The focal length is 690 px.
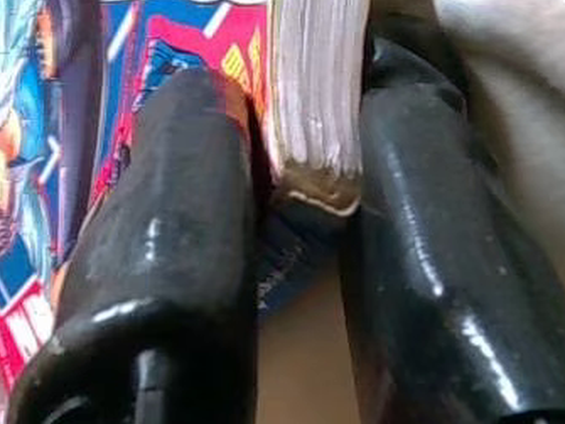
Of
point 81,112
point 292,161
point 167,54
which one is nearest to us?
point 292,161

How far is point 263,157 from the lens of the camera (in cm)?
7.1

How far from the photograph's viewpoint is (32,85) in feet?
0.592

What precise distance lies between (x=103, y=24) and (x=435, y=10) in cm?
8.2

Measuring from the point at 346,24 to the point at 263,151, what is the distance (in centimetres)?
2.1

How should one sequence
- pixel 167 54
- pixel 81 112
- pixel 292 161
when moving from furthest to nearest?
1. pixel 81 112
2. pixel 167 54
3. pixel 292 161

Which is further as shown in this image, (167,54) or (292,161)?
(167,54)

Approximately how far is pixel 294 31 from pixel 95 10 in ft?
0.279

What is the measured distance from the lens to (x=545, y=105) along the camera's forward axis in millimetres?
82

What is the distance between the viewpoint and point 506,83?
87 millimetres

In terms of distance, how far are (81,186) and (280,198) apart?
99 millimetres

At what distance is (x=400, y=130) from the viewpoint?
0.230 feet

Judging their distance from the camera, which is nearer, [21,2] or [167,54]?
[167,54]

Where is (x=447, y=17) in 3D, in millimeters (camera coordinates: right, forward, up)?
(22, 90, 26)

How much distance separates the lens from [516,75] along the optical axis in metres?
0.084

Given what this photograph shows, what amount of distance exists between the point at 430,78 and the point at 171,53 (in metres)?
0.057

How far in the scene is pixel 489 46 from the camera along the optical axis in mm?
84

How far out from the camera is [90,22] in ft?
0.494

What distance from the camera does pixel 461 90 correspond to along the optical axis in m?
0.082

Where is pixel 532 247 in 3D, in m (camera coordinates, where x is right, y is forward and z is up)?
(0.023, 0.061, -0.003)

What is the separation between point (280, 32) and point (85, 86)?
8.8cm

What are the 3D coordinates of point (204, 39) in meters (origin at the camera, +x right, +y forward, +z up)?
(-0.013, 0.108, 0.028)

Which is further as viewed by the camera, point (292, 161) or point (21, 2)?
point (21, 2)
